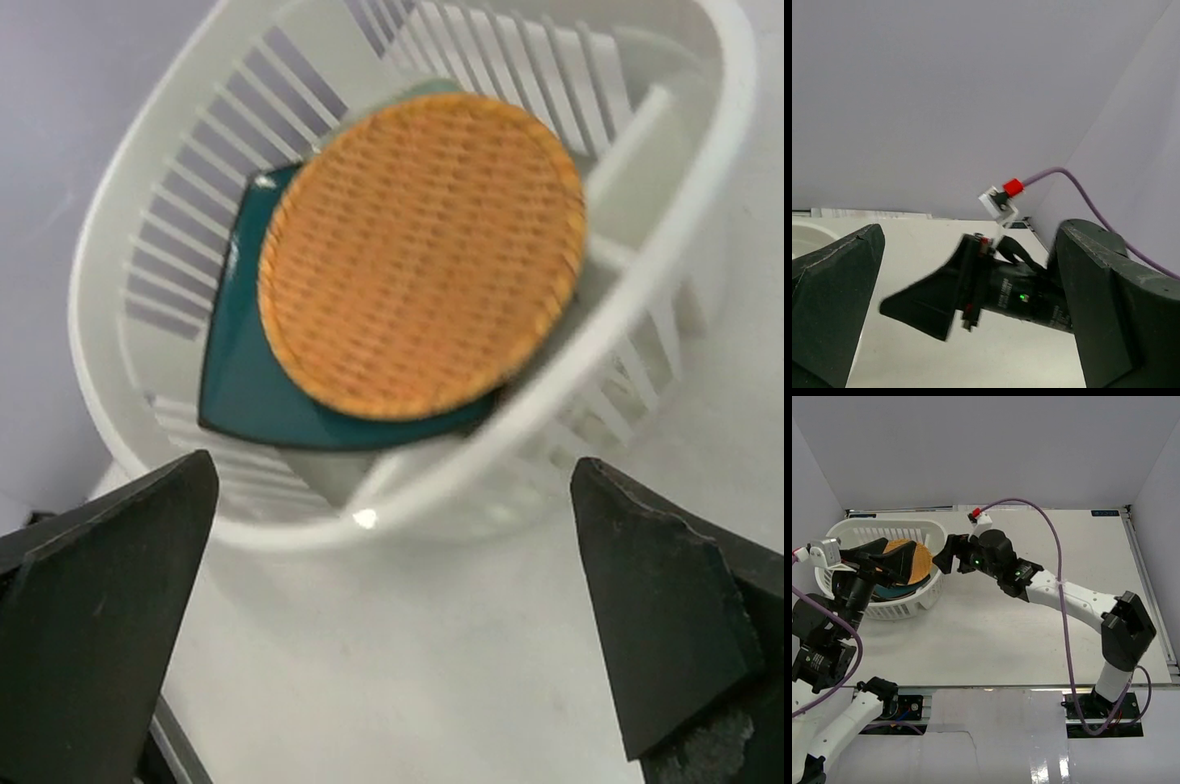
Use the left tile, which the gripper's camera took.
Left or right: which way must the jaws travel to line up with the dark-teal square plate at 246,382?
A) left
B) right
A) left
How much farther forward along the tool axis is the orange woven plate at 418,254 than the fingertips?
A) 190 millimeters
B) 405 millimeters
A) 190 millimeters
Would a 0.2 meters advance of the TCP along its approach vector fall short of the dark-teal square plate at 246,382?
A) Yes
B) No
B) No
